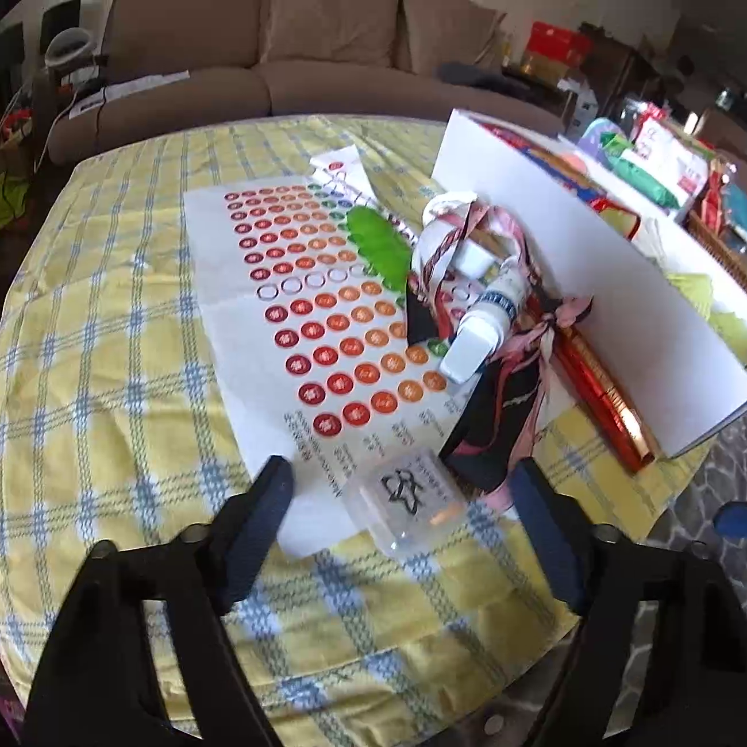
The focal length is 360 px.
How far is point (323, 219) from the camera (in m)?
0.21
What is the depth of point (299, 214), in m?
0.21
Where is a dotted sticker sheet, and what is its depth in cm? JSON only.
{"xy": [323, 382], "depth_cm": 14.4}
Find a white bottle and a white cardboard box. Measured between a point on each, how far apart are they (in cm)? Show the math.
White bottle: at (485, 325), depth ≈ 15.5 cm
White cardboard box: at (684, 380), depth ≈ 13.6 cm
Difference in the image plane ≈ 10.6 cm
Depth difference = 15.5 − 13.6 = 1.9 cm
Distance = √(difference in the image plane² + depth difference²) = √(10.6² + 1.9²) = 10.8 cm
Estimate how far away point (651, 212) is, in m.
0.28
